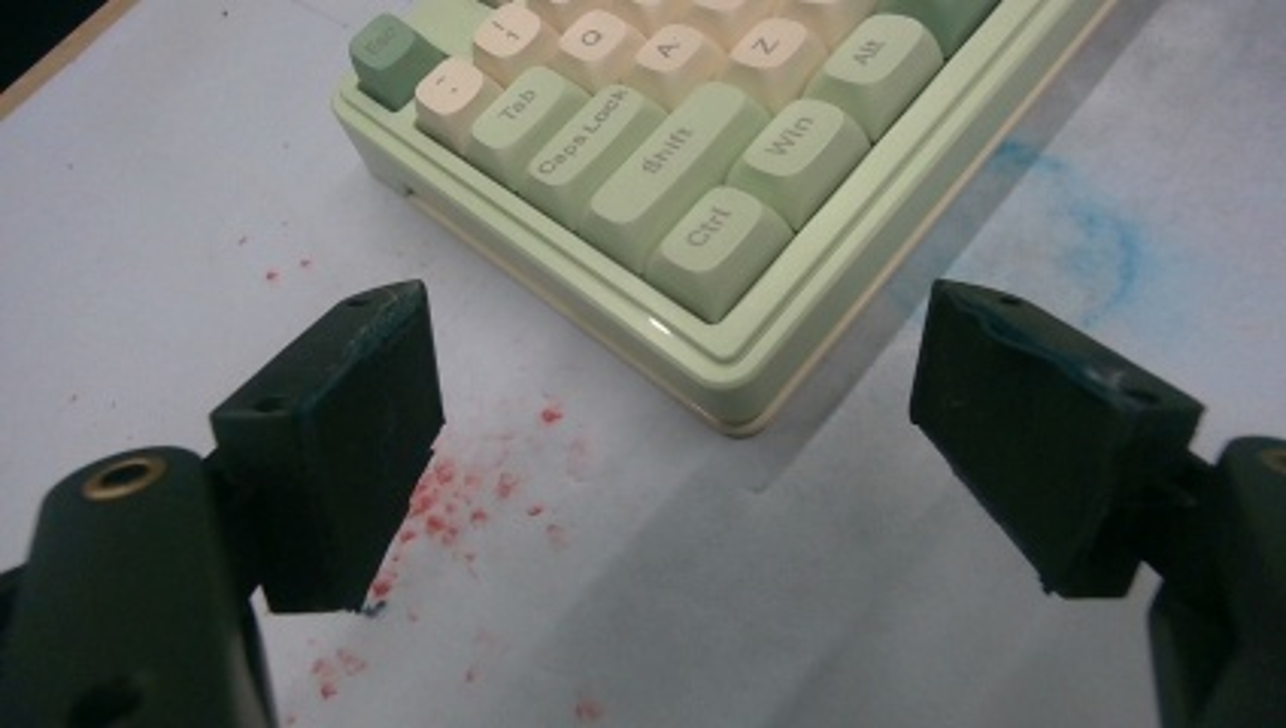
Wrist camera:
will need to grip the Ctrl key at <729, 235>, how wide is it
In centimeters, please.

2.2 centimeters.

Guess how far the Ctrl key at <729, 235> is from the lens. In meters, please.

0.114 meters.

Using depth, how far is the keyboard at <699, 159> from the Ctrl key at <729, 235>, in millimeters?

19 millimeters.

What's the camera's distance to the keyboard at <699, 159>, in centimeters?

12.3 centimeters.

